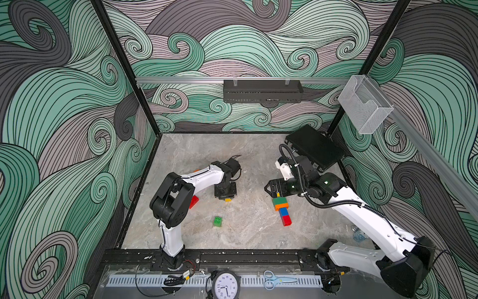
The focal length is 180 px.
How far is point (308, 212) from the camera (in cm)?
88.9
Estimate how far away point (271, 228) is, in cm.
83.9
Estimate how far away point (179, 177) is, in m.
0.526
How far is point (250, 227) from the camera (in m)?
0.843
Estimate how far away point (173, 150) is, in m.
1.144
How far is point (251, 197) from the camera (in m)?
0.937
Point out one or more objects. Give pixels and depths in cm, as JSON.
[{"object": "green square lego brick", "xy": [217, 220], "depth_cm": 82.4}, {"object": "blue square lego brick", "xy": [283, 211], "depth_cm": 87.3}, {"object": "orange long lego brick", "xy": [277, 207], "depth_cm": 88.2}, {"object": "red square lego brick", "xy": [286, 221], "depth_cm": 83.3}, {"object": "black base rail", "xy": [274, 259], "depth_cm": 76.1}]
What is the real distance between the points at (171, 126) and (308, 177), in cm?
98.7
